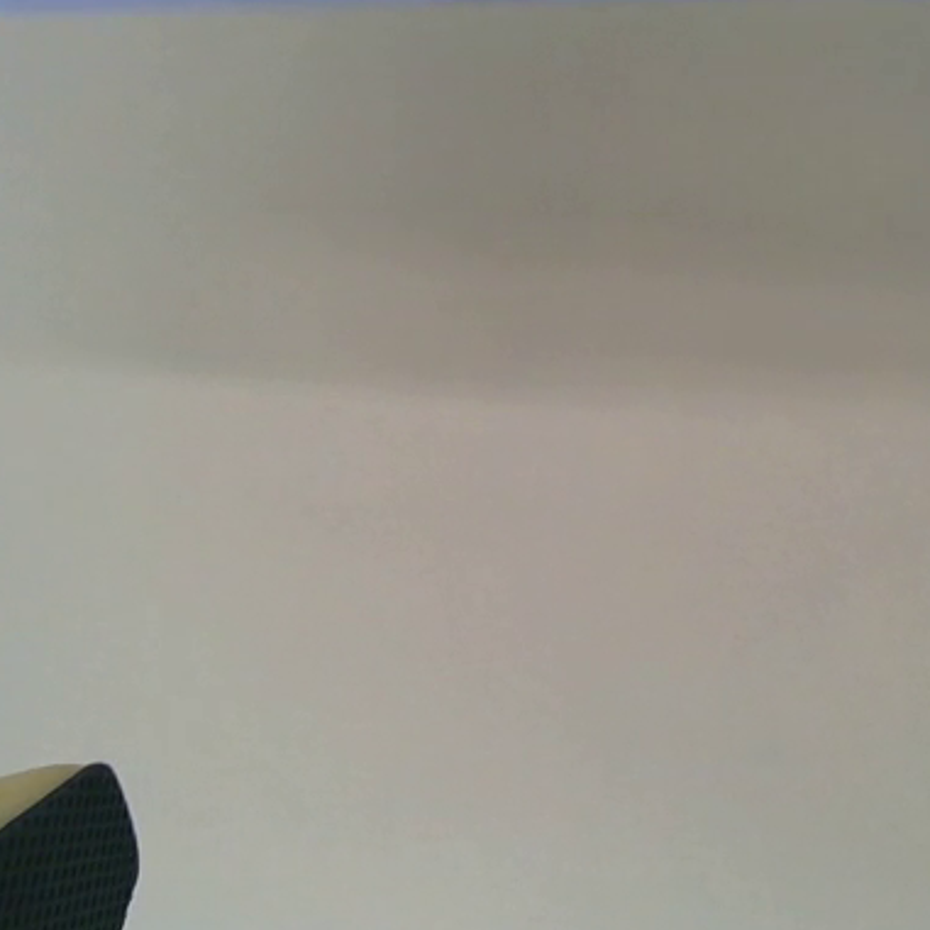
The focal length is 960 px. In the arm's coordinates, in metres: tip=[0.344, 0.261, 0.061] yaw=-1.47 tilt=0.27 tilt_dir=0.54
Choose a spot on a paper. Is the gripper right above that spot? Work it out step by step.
Paper: pixel (550, 460)
Where the gripper would land: (631, 613)
Offset right in the picture ≈ -0.012 m
Offset up in the picture ≈ 0.023 m
Picture right, in the arm's axes = (cos(yaw), sin(yaw)) = (cos(-1.47), sin(-1.47)) = (0.101, -0.995)
Picture up, in the arm's axes = (-sin(yaw), cos(yaw)) = (0.995, 0.101)
Move = offset right * picture right + offset up * picture up = -0.012 * (0.101, -0.995) + 0.023 * (0.995, 0.101) = (0.022, 0.014) m
Target = tip + move = (0.344, 0.261) + (0.022, 0.014) = (0.366, 0.275) m
Length of the move = sqrt(0.022^2 + 0.014^2) = 0.026 m
Lined up (within 0.02 m)? 0.026 >= 0.02, so no
